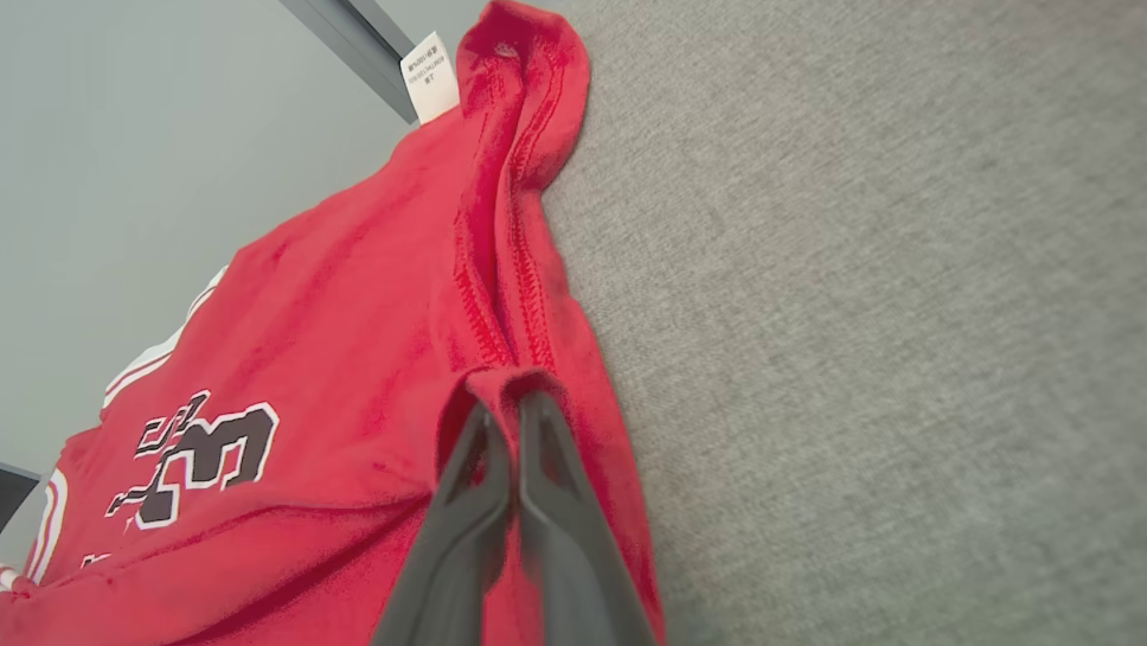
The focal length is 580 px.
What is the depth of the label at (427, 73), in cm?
25.0
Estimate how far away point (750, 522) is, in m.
0.101
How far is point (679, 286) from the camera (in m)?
0.134
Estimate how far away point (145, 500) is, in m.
0.257
